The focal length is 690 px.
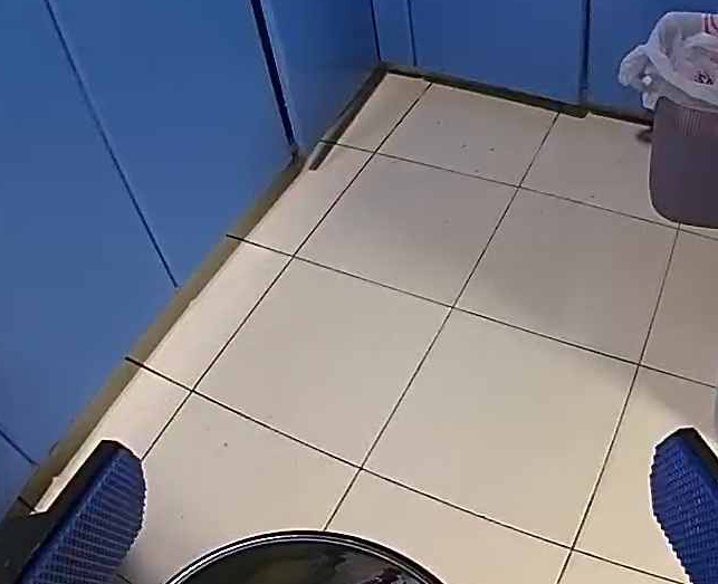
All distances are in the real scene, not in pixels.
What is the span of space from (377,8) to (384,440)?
3.039 feet

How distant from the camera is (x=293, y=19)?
1.135 m

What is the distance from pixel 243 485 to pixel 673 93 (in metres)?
0.844

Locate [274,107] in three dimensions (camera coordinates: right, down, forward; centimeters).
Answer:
(-15.5, -33.0, 120.2)

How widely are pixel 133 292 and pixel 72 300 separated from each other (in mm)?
126

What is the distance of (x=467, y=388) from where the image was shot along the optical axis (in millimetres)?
968

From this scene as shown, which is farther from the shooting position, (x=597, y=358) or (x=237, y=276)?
(x=237, y=276)

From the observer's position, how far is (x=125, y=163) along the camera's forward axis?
0.926 meters

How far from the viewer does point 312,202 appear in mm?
1273

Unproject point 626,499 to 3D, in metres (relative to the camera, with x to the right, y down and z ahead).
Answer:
(0.343, 0.273, 0.814)

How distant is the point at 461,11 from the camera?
1.287 metres

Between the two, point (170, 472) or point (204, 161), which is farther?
point (204, 161)

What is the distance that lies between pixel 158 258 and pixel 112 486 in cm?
98.5

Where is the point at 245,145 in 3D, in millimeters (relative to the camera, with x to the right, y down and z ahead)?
(-198, -250, 1157)

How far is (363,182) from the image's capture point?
1.290 metres

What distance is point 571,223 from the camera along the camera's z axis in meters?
1.145

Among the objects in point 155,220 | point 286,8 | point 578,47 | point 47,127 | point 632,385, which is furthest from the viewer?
point 578,47

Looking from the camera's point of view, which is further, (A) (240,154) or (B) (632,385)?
(A) (240,154)

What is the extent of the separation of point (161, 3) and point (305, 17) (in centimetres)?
35.9

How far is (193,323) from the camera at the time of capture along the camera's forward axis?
112.1 centimetres

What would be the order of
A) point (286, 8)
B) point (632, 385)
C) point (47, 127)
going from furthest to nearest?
point (286, 8) → point (632, 385) → point (47, 127)

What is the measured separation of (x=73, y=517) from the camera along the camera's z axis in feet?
0.309

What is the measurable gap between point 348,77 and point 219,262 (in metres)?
0.487
